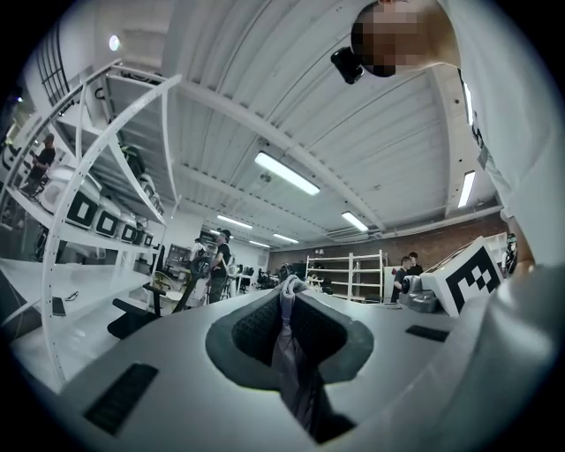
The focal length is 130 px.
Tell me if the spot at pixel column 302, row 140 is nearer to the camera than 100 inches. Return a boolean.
true
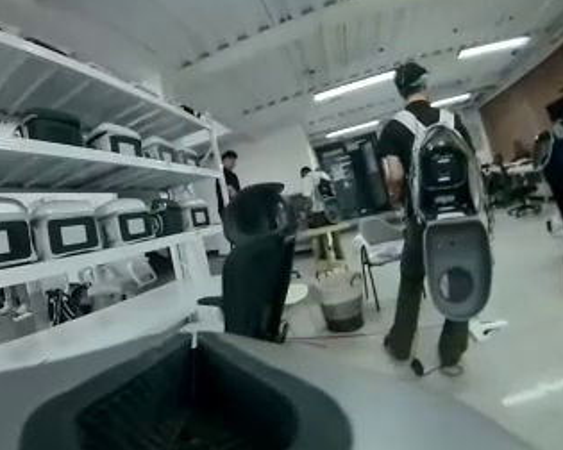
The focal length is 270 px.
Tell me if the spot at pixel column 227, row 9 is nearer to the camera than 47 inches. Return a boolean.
false
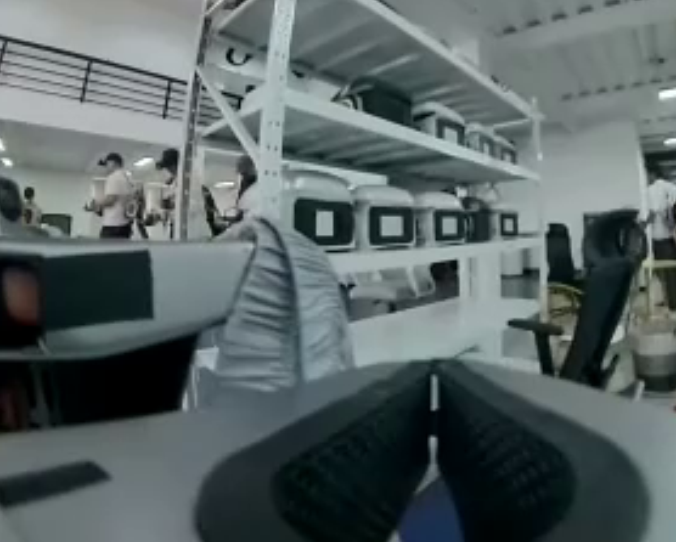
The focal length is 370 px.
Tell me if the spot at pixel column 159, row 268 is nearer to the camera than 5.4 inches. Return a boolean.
true
